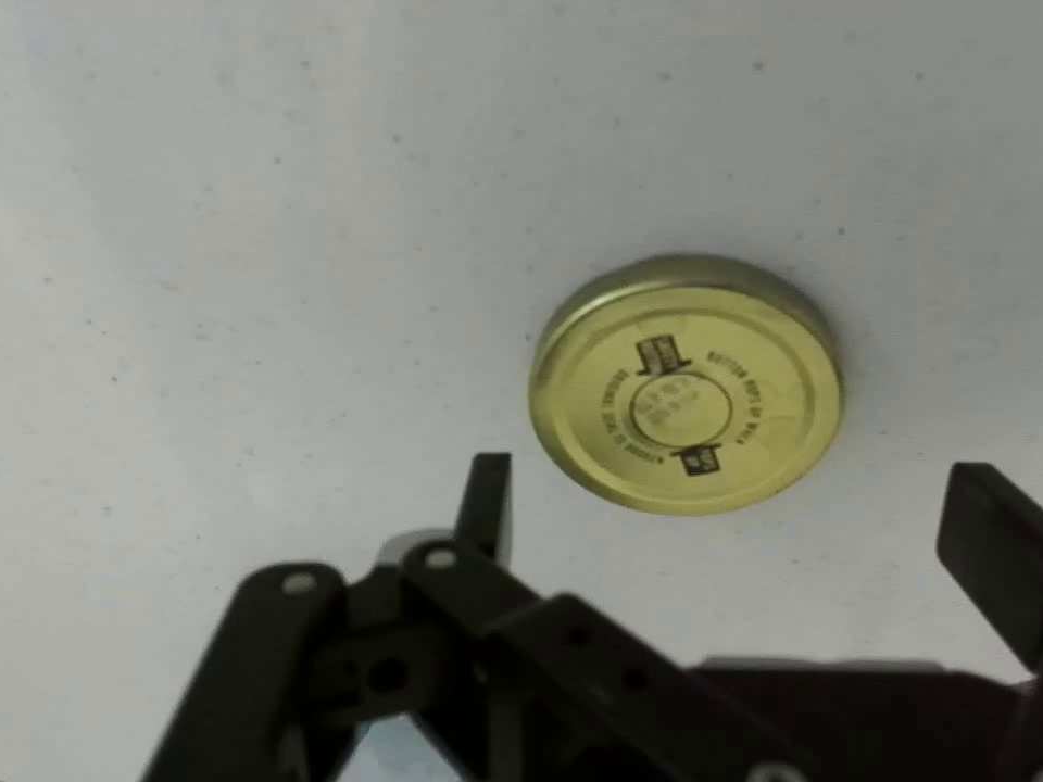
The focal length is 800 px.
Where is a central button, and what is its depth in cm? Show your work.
Position in the image: (680, 405)
Opposite edges: (631, 410), (730, 410)
Size in pixels = 730 - 631 = 99 px
True size ~ 2.1 cm
Distance = focal length * true size / size in pixels = 800 * 2.1 / 99 = 17.0 cm
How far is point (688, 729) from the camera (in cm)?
7.5
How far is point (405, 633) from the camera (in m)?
0.110
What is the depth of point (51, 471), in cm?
21.4
